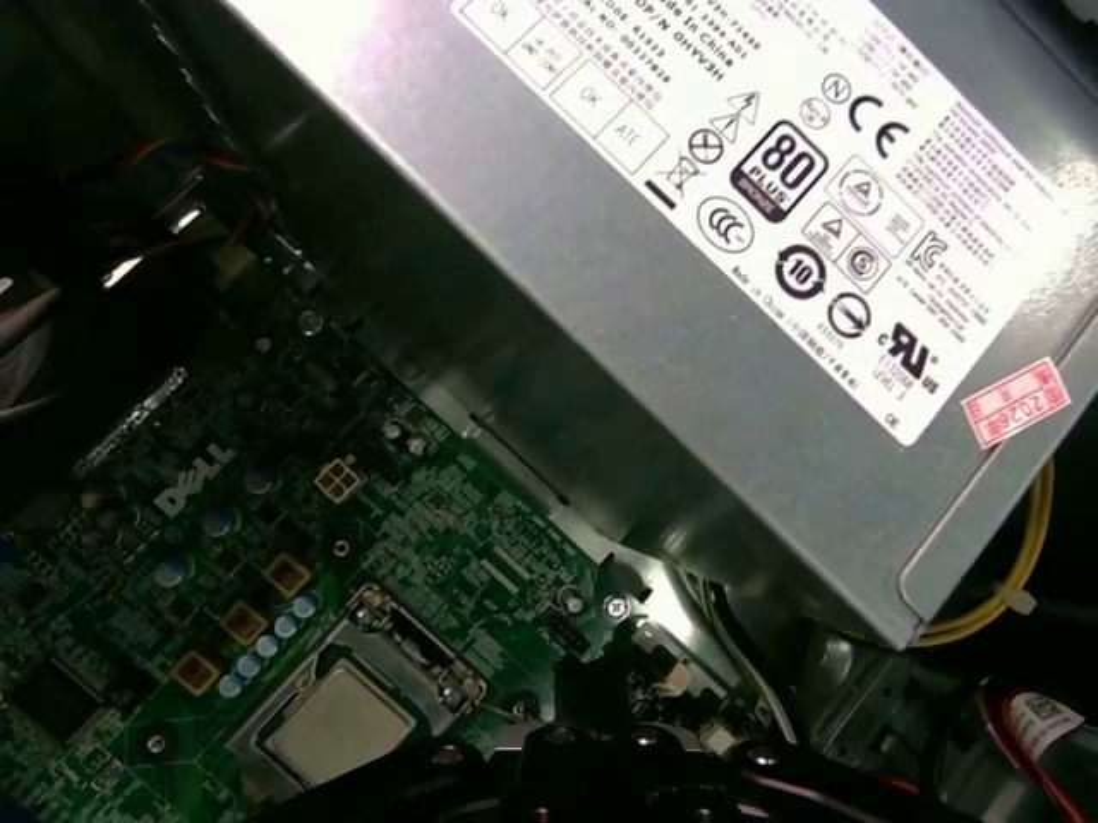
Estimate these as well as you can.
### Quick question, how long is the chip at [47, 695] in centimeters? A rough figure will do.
About 2cm

